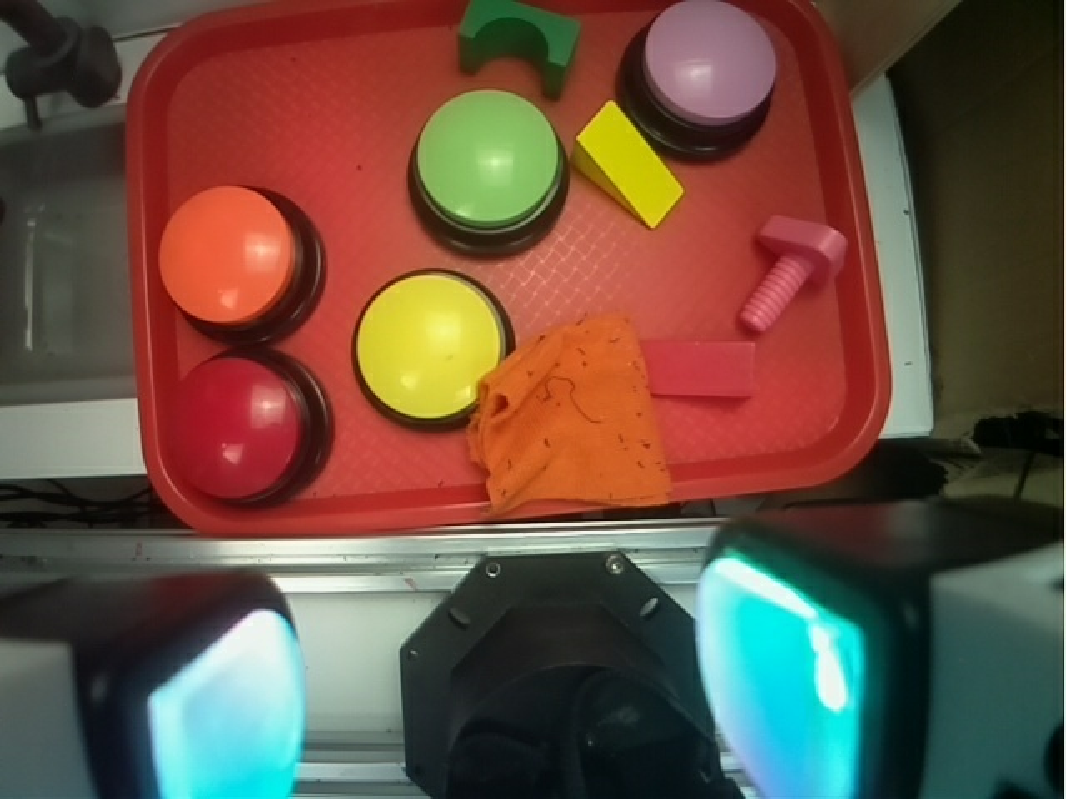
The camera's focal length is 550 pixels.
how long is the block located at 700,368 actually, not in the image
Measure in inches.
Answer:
2.1 inches
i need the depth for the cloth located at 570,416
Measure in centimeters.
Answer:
26.9 centimeters
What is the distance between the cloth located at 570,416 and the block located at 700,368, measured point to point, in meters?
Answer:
0.078 meters
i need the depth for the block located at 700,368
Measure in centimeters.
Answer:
28.9 centimeters
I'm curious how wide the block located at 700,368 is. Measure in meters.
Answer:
0.029 meters
